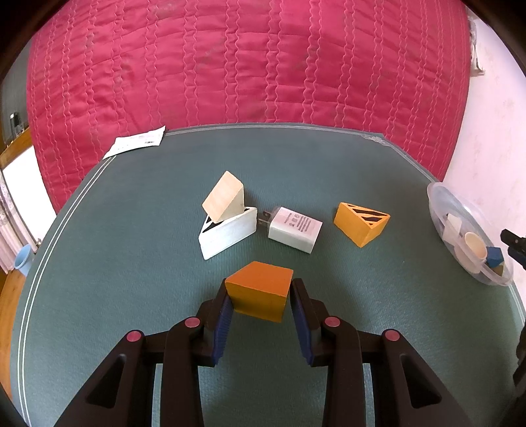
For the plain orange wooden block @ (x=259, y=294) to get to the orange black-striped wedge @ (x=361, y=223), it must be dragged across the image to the right.
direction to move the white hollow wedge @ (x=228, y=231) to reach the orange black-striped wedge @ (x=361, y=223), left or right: right
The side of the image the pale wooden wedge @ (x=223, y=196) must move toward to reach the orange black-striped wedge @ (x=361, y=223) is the right.
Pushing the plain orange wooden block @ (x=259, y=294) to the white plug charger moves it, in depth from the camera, farther
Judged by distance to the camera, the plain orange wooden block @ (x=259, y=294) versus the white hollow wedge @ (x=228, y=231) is closer.
